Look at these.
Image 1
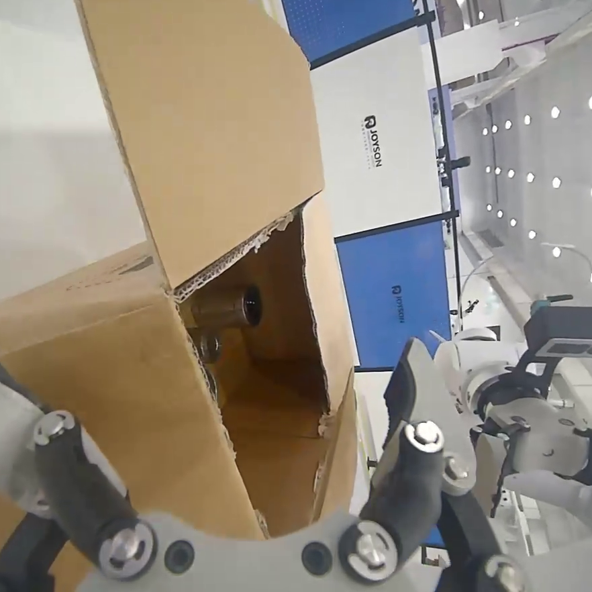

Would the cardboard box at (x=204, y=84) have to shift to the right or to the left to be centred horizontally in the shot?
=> right
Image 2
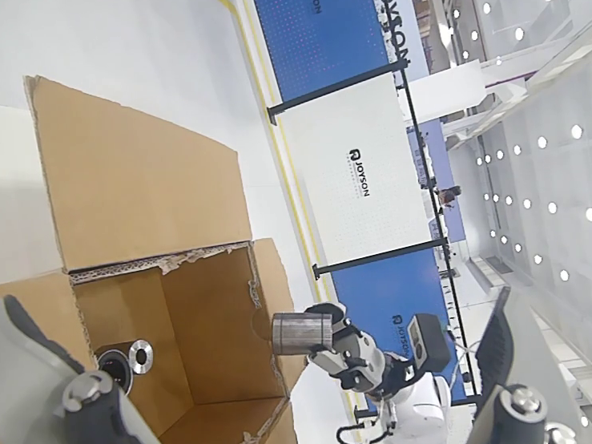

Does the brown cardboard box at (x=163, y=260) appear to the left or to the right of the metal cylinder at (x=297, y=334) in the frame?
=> left
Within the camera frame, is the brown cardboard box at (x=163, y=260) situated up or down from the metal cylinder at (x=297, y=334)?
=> up
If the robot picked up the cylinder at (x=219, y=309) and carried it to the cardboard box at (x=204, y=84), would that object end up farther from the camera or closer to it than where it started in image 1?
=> closer
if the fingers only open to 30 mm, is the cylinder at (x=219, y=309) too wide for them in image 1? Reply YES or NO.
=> YES
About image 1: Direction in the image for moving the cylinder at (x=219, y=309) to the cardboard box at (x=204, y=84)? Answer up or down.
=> up
